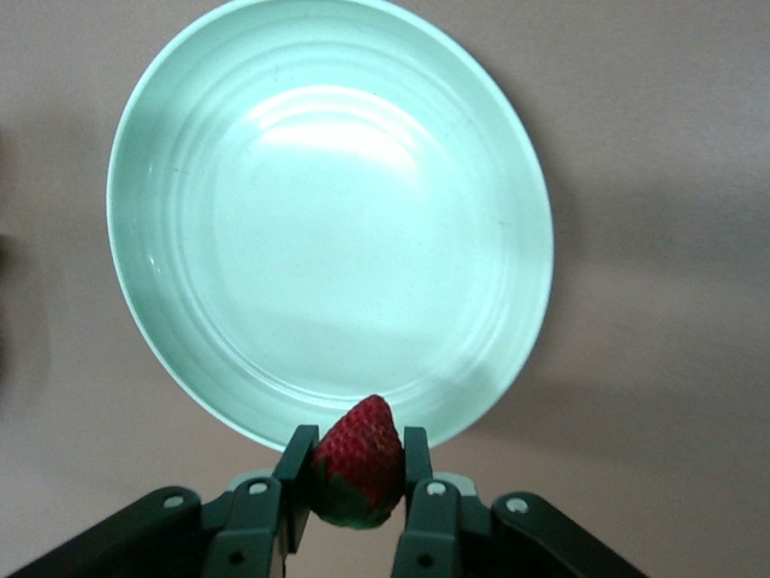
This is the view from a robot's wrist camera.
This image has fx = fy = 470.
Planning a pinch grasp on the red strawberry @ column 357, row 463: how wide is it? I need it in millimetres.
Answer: Approx. 32 millimetres
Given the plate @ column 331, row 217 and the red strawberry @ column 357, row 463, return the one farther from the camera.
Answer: The plate
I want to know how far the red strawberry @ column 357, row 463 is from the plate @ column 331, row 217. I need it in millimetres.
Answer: Approx. 116 millimetres
